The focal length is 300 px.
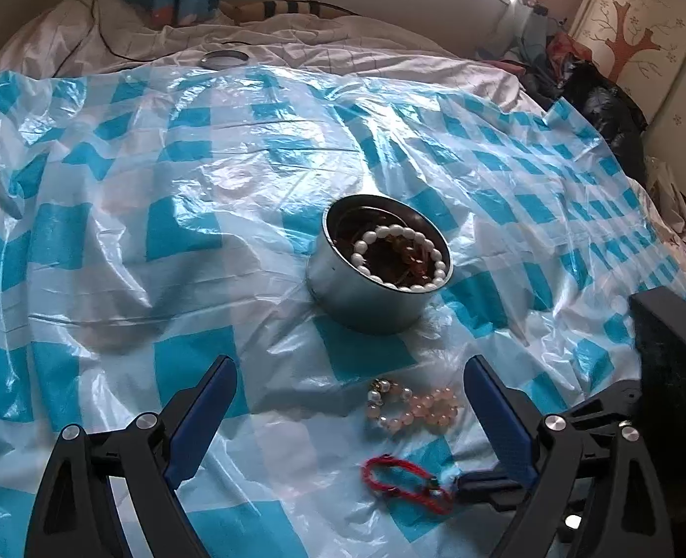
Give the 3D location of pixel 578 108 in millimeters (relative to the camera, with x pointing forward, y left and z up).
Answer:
(628, -740, 536)

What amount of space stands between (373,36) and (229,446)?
0.99 metres

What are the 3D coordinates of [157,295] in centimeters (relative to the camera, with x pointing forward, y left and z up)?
(16.8, 11.8, -1.1)

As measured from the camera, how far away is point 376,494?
140mm

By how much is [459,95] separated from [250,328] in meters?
0.64

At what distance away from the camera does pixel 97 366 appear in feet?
0.45

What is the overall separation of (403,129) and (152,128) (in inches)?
13.19

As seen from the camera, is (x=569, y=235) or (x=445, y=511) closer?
(x=445, y=511)

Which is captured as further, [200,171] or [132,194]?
[200,171]

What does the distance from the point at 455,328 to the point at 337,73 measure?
1.904 feet

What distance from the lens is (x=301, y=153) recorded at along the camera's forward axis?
305mm

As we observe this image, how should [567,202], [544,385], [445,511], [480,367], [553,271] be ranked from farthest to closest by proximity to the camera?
[567,202] → [553,271] → [544,385] → [445,511] → [480,367]

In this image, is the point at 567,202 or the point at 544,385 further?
the point at 567,202

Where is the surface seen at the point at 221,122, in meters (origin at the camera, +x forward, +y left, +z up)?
(0.319, 0.151, 0.192)

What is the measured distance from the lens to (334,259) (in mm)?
181

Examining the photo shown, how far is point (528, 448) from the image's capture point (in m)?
0.06

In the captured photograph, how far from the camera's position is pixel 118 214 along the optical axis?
186mm

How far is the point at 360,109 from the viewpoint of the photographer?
0.40m

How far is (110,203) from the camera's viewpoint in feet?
0.62

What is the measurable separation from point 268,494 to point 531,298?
27.7 centimetres

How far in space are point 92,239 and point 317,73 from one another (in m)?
0.52

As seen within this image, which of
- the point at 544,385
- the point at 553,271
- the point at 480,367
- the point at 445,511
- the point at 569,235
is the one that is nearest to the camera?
the point at 480,367

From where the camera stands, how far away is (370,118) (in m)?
0.38
